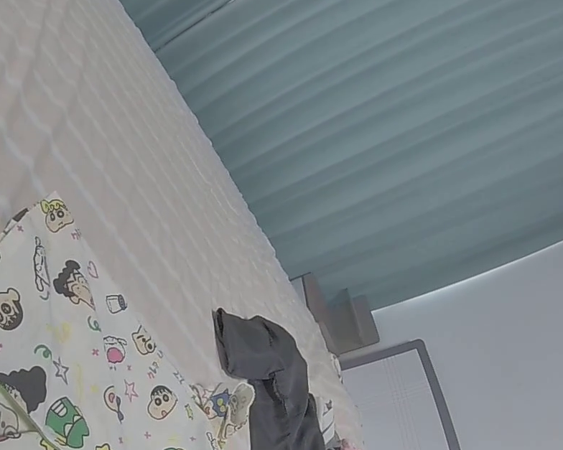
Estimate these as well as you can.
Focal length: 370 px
> Please determine whether the point at column 286, row 188 is closer to the camera than the point at column 109, row 230.
no
> In this picture, how far from the camera is the point at column 444, row 138? Use cm. Just the number.
165
> is the point at column 281, row 91 further away than 300 cm from cam
no
> how far is it the point at column 286, row 188 to the point at column 363, row 312
Use cm. Just the number.
85
> I'd like the distance from the camera to the point at column 443, row 66. Use cm. Just the number.
148
